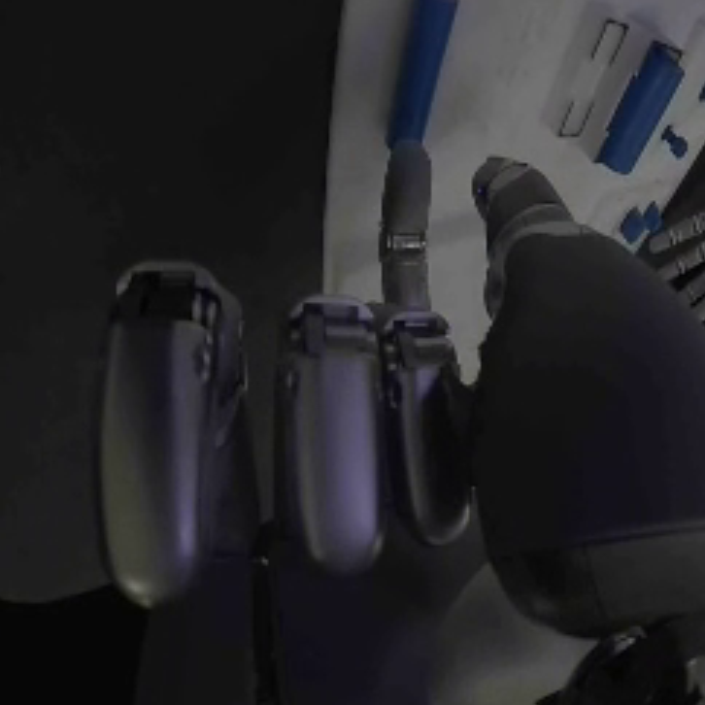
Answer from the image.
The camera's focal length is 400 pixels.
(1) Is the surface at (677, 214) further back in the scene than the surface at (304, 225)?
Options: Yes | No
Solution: Yes
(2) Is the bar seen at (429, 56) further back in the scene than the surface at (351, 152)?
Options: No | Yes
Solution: No
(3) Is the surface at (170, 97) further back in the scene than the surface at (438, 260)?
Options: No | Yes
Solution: No
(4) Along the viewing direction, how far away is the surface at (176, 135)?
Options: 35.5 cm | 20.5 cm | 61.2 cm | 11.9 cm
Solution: 11.9 cm
